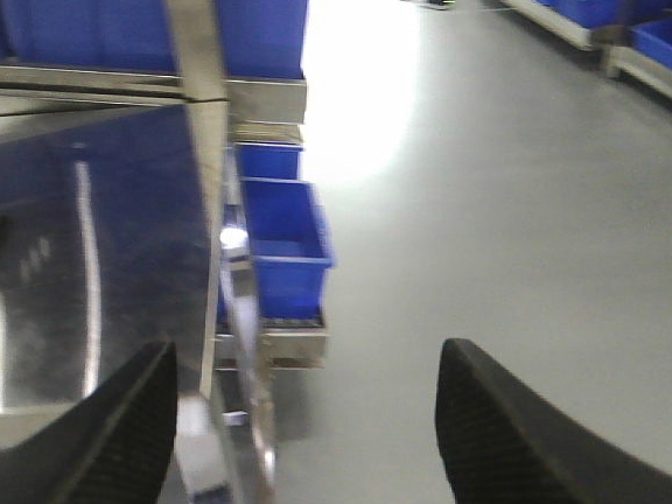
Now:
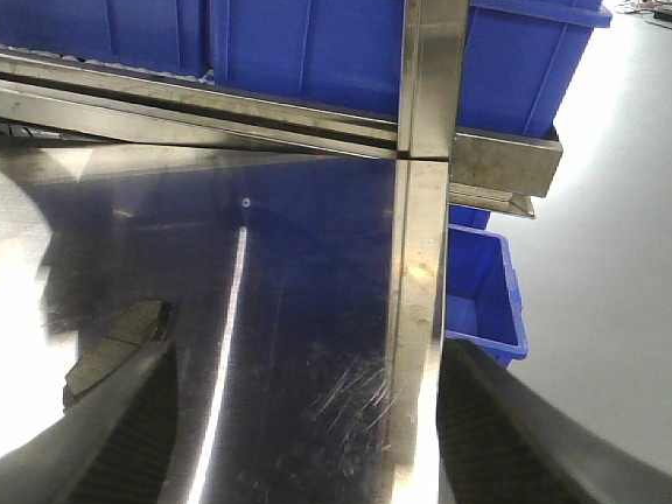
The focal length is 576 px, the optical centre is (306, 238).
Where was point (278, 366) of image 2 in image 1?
[96, 234]
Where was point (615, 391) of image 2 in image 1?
[417, 293]
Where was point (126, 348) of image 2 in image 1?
out of view
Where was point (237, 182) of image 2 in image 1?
[51, 135]
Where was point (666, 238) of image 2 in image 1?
[446, 174]
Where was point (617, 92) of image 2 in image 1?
[401, 66]
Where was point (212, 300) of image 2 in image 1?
[40, 208]
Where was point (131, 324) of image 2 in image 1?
out of view
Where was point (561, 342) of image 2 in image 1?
[374, 266]
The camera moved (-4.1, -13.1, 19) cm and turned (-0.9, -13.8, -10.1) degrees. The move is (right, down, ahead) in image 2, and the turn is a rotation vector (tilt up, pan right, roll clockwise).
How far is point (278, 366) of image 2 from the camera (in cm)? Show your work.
Same point in image 1: (96, 234)
Lens distortion: small
Without the rotation = (96, 234) rotated by (0.9, 13.8, 10.1) degrees = (247, 202)
Parallax in y = 202 - 366 = -164 px
Pixels from centre = 202 - 238 = -36 px
Depth = (focal length × move down - pixels from centre × move ahead) / parallax = (576 × (-13.1) - (-36) × 19) / (-164) = (-7545.6 - (-684)) / (-164) = -6861.6 / (-164) = 41.8 cm
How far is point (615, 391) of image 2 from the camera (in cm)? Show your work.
Same point in image 1: (417, 293)
Lens distortion: small
Without the rotation = (417, 293) rotated by (0.9, 13.8, 10.1) degrees = (558, 321)
Parallax in y = 321 - 391 = -70 px
Pixels from centre = 321 - 238 = 83 px
Depth = (focal length × move down - pixels from centre × move ahead) / parallax = (576 × (-13.1) - 83 × 19) / (-70) = (-7545.6 - 1577) / (-70) = -9122.6 / (-70) = 130.3 cm
